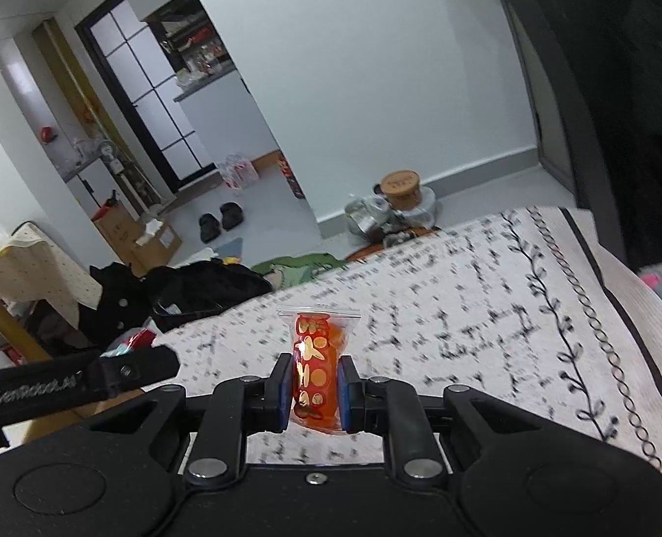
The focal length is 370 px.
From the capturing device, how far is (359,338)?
311mm

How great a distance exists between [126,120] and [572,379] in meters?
3.43

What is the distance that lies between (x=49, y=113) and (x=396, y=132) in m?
2.87

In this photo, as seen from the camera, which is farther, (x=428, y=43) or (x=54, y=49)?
(x=54, y=49)

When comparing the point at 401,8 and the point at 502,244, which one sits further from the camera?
the point at 401,8

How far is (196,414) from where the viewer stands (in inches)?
3.27

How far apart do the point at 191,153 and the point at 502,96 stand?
2.63 meters

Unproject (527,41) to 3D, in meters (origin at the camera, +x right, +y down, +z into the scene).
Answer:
(0.642, -0.732, 0.894)

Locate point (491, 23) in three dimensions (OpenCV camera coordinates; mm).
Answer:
(544, -821, 941)

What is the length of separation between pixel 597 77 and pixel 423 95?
3.487ft

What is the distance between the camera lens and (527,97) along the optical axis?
1087 mm

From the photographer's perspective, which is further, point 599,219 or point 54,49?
point 54,49

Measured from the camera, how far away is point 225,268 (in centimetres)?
121.6

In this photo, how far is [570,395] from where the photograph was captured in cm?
18.7

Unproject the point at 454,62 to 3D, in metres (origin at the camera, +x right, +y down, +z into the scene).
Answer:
(0.420, -0.691, 1.042)

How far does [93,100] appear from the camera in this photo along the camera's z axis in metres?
2.49

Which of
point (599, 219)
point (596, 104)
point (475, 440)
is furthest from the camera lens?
point (599, 219)

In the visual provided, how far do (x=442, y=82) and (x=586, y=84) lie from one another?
1.07 m

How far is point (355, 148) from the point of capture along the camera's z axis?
1.25 m

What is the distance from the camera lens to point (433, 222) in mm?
1207

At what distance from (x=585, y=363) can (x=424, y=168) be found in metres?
1.18

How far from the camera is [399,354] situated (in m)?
0.28

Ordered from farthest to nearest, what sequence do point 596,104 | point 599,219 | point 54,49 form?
point 54,49 > point 599,219 > point 596,104
